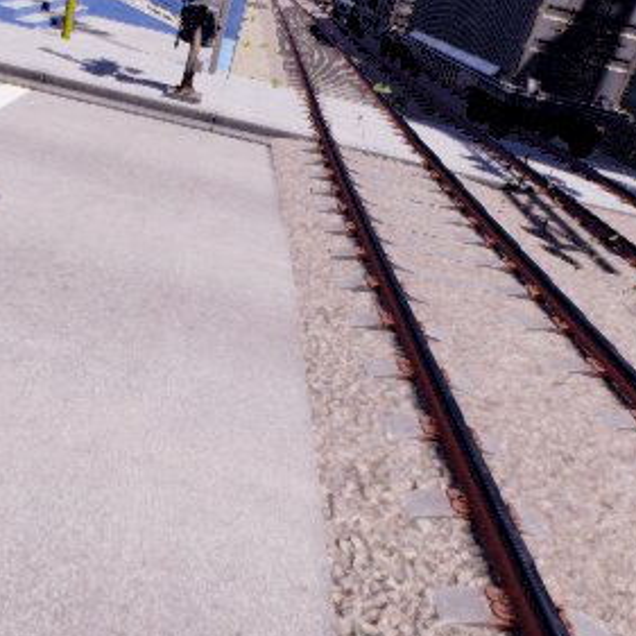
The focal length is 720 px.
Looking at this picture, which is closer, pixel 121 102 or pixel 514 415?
pixel 514 415

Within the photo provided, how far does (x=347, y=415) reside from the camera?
5.68m

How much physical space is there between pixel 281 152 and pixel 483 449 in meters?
8.06

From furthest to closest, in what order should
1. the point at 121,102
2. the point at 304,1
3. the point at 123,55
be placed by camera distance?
the point at 304,1
the point at 123,55
the point at 121,102

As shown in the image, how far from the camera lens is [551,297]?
29.1ft

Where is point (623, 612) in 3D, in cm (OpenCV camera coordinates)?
(166, 162, 462)

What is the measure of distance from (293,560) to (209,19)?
11.3m

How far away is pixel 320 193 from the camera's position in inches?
416

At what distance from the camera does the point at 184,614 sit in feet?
12.2

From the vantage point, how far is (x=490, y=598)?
167 inches

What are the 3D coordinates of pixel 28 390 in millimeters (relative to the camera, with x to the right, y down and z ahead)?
(-2022, 498, 4817)

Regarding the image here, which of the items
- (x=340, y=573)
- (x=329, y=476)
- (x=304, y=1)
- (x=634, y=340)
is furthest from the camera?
(x=304, y=1)

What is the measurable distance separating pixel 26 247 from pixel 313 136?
777cm

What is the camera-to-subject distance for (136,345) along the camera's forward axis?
5.77 metres

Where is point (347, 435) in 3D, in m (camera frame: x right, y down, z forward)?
(0.16, 0.82, 5.44)

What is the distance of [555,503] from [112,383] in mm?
3169

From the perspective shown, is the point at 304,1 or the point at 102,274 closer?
the point at 102,274

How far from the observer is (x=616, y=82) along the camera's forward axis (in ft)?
56.3

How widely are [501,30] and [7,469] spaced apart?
1742cm

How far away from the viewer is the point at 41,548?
3744mm

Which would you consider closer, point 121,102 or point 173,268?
point 173,268

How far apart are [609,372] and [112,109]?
9.13 m

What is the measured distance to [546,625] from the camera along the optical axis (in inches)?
159
